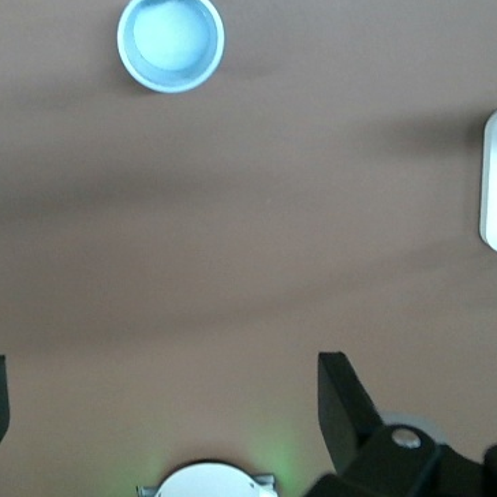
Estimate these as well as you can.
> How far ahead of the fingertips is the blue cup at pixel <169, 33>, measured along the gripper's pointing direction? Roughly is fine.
37 cm
